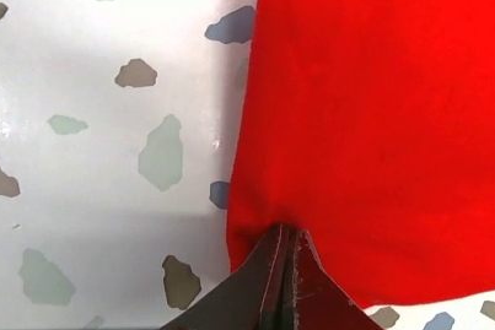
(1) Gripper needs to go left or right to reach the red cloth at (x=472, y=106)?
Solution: Right
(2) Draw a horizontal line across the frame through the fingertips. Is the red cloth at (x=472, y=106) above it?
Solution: Yes
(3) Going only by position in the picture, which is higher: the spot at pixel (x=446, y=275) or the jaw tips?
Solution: The jaw tips
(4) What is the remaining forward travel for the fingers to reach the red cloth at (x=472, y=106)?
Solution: 4.0 centimetres
